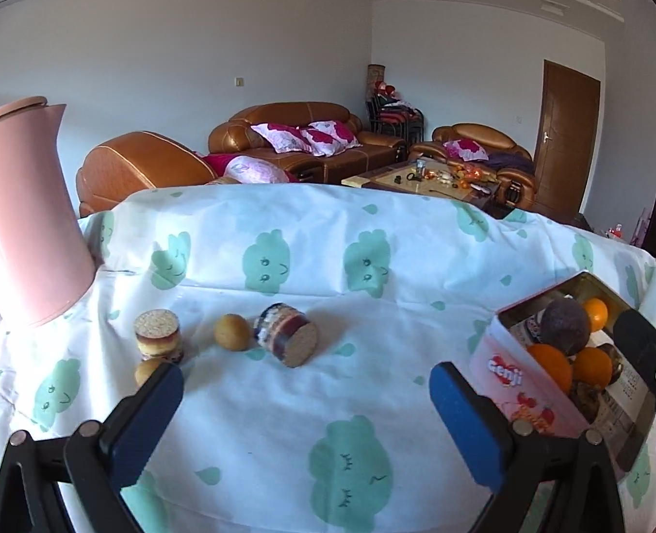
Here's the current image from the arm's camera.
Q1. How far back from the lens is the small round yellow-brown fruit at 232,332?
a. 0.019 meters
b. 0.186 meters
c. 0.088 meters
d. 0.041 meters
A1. b

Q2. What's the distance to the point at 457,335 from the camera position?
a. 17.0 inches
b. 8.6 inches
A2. b

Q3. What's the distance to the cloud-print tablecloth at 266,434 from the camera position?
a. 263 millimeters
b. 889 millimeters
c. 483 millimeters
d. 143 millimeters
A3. d

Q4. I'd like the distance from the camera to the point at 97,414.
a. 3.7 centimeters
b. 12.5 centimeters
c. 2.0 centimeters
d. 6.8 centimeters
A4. b

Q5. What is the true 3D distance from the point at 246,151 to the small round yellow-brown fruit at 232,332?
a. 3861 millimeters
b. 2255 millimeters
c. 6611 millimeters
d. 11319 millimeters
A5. b

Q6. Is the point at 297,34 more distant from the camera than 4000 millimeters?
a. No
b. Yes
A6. a

